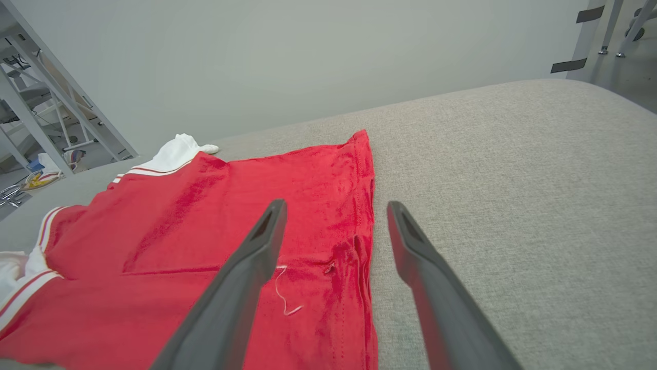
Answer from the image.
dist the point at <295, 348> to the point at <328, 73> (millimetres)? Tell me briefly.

The real-world distance between the point at <295, 348> and the point at <328, 73> is approximately 544 mm.

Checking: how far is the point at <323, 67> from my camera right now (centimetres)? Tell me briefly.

The depth of the point at <323, 67> is 56.2 cm.

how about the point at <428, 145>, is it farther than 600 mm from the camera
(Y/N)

N

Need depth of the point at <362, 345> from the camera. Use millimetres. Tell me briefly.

From the viewpoint of this photo, the point at <362, 345> is 149 mm away.

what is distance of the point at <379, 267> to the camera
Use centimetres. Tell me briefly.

The distance from the camera to the point at <379, 267> is 18.5 cm.

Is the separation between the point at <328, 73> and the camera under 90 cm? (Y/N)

Y

